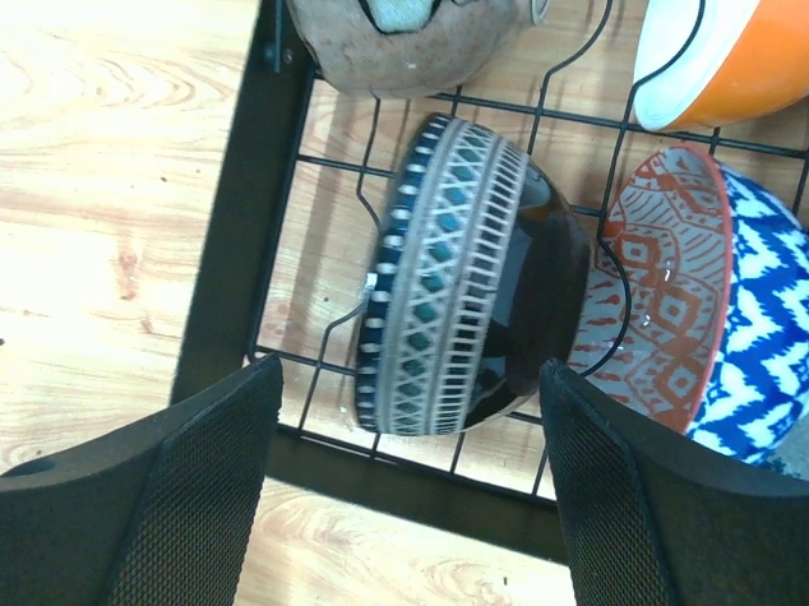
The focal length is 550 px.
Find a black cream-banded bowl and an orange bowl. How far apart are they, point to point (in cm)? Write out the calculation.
Black cream-banded bowl: pixel (475, 290), depth ≈ 14.6 cm
Orange bowl: pixel (776, 41), depth ≈ 14.5 cm
Offset in the image plane ≈ 10.4 cm
Depth offset = 14.6 - 14.5 = 0.1 cm
Straight-line distance = √(offset in the image plane² + depth offset²) = √(10.4² + 0.1²) = 10.4 cm
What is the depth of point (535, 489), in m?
0.25
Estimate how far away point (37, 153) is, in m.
0.30
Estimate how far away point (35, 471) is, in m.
0.07
